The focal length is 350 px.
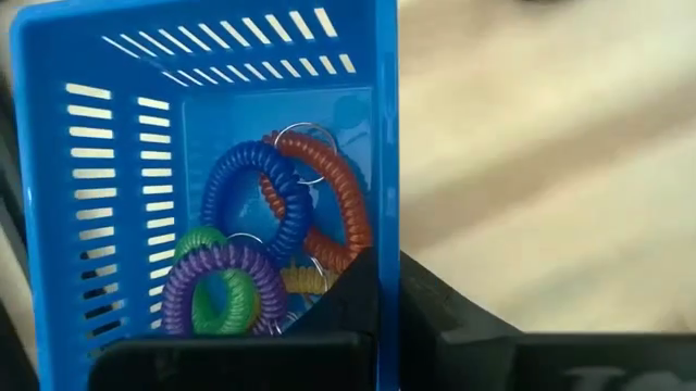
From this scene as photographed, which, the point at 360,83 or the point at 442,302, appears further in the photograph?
the point at 360,83

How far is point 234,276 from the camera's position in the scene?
0.457ft

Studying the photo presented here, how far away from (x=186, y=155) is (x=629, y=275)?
0.25 metres

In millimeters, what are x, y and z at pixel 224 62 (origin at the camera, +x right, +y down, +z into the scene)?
(-50, -55, 140)

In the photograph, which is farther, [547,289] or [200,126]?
[547,289]

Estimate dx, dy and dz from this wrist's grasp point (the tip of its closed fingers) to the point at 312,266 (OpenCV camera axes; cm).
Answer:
(-2.7, 1.1, 4.7)

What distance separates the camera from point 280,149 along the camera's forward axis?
153mm

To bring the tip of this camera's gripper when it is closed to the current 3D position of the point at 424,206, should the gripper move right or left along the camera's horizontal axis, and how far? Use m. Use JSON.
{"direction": "right", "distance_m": 0.031}

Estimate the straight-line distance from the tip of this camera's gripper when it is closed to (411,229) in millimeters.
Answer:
90

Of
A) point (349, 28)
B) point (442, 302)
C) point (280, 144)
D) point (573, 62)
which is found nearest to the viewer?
point (442, 302)

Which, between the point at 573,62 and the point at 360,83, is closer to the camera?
the point at 360,83

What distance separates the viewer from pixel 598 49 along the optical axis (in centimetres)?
19.3

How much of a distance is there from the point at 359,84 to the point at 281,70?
3.5cm

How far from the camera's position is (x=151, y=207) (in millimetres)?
155

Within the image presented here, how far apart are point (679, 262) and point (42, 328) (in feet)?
0.97

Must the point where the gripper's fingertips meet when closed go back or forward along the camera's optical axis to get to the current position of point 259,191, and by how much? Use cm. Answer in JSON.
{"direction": "forward", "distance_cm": 5.5}

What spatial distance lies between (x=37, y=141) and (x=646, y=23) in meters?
0.29

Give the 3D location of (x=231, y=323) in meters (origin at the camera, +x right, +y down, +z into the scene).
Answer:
(-0.047, 0.049, 0.138)

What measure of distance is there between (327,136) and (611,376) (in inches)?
5.45

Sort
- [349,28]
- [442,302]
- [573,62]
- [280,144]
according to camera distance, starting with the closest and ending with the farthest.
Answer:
[442,302] < [349,28] < [280,144] < [573,62]

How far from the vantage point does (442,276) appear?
0.644 ft

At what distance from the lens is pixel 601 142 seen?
0.637 feet

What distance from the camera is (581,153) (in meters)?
0.19

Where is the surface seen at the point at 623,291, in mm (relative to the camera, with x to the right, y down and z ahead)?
(154, 52, 195)

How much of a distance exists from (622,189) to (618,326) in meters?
0.08

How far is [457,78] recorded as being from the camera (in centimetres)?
19.4

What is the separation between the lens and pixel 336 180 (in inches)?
5.47
